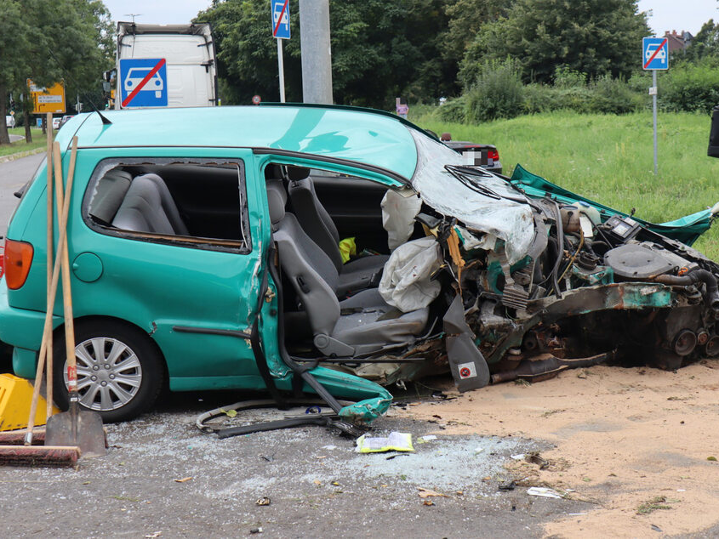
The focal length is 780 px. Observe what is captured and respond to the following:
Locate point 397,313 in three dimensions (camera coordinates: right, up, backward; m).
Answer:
(0.24, -0.27, -4.84)

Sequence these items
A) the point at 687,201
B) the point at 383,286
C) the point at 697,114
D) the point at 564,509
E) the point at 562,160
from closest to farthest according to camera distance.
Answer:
1. the point at 564,509
2. the point at 383,286
3. the point at 687,201
4. the point at 562,160
5. the point at 697,114

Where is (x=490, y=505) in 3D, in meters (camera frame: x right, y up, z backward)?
(0.57, -1.03, -3.38)

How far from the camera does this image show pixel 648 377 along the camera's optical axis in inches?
203

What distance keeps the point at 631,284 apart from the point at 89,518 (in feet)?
11.0

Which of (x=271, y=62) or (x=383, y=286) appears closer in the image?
(x=383, y=286)

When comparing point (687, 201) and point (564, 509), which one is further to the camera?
point (687, 201)

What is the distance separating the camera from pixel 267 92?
57223 millimetres

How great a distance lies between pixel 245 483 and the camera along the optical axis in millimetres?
3710

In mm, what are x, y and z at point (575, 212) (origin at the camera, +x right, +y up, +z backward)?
(1475, 386, -5289)

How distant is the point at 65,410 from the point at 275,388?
1.25 meters

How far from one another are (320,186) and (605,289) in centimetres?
292

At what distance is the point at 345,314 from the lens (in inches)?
198

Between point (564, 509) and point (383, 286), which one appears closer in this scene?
point (564, 509)

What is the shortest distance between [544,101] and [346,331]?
28.2 metres

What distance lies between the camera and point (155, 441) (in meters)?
4.29

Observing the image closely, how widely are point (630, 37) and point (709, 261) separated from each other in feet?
117

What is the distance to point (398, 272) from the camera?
479 cm

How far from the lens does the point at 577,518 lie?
3.20 m

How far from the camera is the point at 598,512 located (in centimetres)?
324

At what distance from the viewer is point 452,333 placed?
457 cm

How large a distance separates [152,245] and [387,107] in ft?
164

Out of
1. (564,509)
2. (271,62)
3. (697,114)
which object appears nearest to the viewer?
(564,509)
